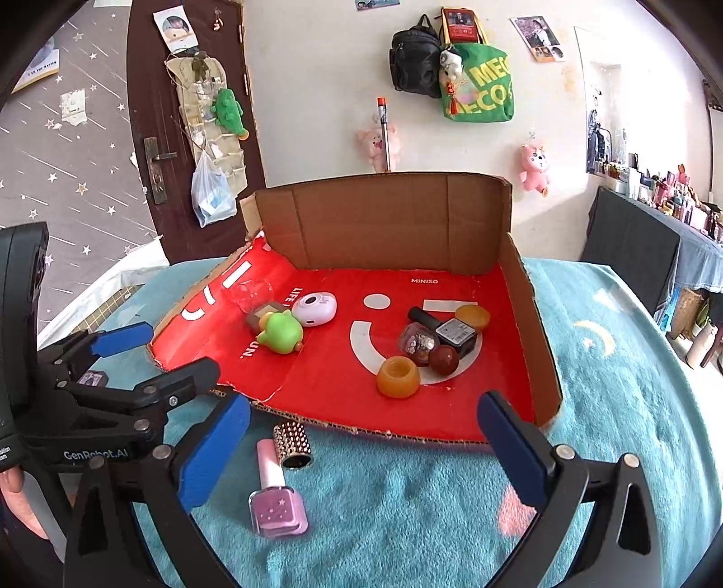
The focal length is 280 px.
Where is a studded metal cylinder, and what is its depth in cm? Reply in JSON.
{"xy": [292, 443], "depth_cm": 17.5}
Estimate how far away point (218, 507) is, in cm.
15.0
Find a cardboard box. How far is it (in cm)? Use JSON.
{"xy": [385, 221], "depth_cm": 35.0}
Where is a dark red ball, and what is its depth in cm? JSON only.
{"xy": [443, 358], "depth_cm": 22.3}
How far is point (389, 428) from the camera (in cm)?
19.8
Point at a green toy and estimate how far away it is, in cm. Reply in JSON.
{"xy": [282, 334], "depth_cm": 26.2}
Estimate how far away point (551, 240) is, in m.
1.227
